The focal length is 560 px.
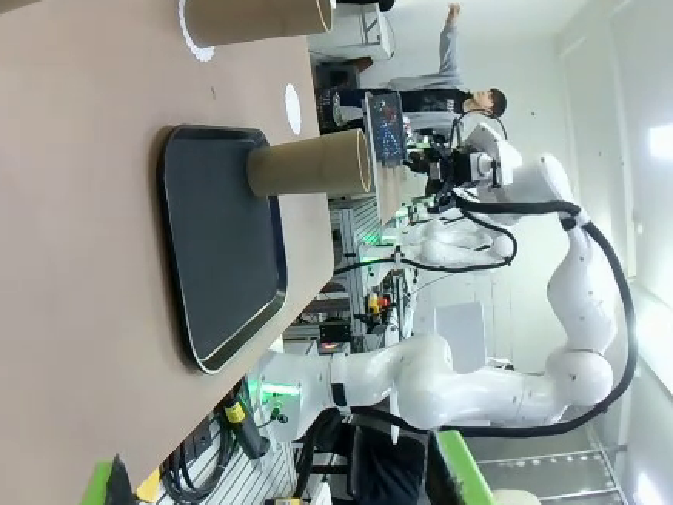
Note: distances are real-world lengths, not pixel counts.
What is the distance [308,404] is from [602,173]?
3.87 m

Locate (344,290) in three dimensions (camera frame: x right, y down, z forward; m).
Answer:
(0.038, 0.178, 2.641)

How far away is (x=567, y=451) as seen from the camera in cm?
399.9

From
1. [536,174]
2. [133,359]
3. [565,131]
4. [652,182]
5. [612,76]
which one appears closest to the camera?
[133,359]

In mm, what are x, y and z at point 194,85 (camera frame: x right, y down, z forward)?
(-158, -190, 598)

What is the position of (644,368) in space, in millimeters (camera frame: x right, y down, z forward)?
(2173, 807, 3456)

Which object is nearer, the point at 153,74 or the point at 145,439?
the point at 145,439

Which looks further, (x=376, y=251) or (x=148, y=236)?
(x=376, y=251)

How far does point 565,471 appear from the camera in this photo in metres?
3.79

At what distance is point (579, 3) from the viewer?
3.85 m

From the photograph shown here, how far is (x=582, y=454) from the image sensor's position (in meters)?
3.92

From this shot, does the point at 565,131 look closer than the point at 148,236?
No

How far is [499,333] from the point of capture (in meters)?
4.89

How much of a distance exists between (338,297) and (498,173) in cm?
180.0

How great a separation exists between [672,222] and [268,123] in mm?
3033

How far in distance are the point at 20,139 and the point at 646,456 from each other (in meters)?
4.12

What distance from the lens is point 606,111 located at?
3.87 m

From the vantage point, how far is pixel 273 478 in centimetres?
115.9

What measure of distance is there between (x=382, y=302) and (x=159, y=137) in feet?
7.44

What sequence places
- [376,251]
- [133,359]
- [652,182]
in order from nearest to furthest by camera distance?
[133,359] → [376,251] → [652,182]

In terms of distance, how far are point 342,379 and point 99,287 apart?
28.93 inches

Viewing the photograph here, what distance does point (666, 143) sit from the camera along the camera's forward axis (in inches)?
116.36

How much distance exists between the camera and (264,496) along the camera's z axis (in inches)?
43.26
